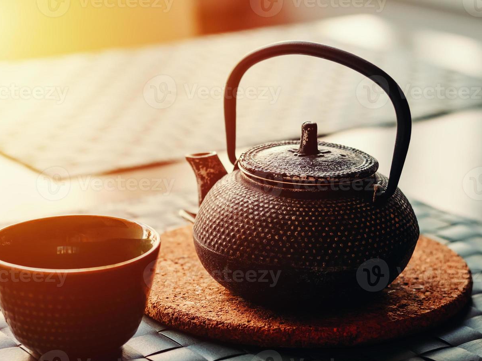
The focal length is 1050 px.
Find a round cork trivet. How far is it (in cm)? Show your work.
Pixel: (309, 329)
Edge pixels: (148, 303), (466, 300)
Apparent size = √((466 − 148)² + (303 − 300)²) = 318 px
Actual size ≈ 18.6 cm
Distance from the camera = focal length × actual size / apparent size = 1050 × 18.6 / 318 = 61.4 cm
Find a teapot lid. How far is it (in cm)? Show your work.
Pixel: (307, 160)
Edge pixels: (238, 159), (376, 163)
Apparent size = √((376 − 238)² + (163 − 159)²) = 138 px
Actual size ≈ 8.0 cm
Distance from the camera = focal length × actual size / apparent size = 1050 × 8.0 / 138 = 60.9 cm
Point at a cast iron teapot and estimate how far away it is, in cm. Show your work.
Pixel: (305, 205)
Edge pixels: (246, 297), (388, 75)
Apparent size = √((388 − 246)² + (297 − 75)²) = 264 px
Actual size ≈ 15.0 cm
Distance from the camera = focal length × actual size / apparent size = 1050 × 15.0 / 264 = 59.7 cm
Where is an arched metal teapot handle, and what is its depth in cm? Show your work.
Pixel: (337, 59)
Edge pixels: (234, 67), (409, 120)
Apparent size = √((409 − 234)² + (120 − 67)²) = 183 px
Actual size ≈ 10.4 cm
Distance from the camera = focal length × actual size / apparent size = 1050 × 10.4 / 183 = 59.7 cm
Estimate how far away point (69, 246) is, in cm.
60.3
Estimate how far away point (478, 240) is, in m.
0.749
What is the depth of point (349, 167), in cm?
60.2
